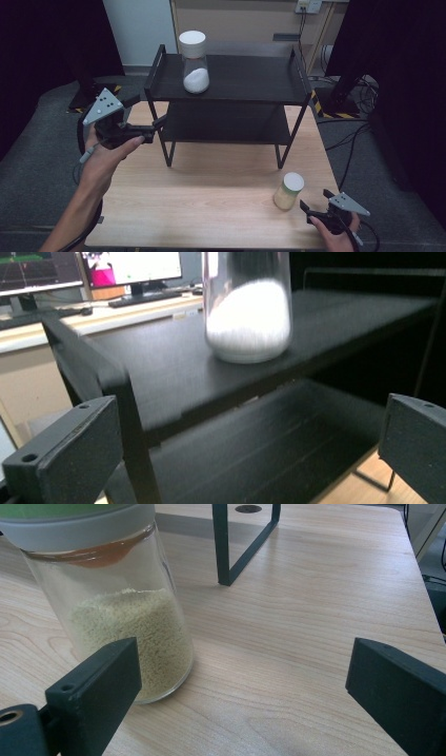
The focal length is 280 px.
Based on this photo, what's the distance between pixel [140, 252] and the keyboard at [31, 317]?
About 0.68 meters
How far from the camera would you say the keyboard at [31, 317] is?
About 1.31 meters
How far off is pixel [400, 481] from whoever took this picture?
About 0.43 meters
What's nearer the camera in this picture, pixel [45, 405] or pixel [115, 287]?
Pixel [45, 405]
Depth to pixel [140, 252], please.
About 1.59 meters
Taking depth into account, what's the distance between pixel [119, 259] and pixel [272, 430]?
About 1.52 meters
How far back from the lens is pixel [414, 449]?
About 0.08 meters
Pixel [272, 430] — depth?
About 0.37 meters
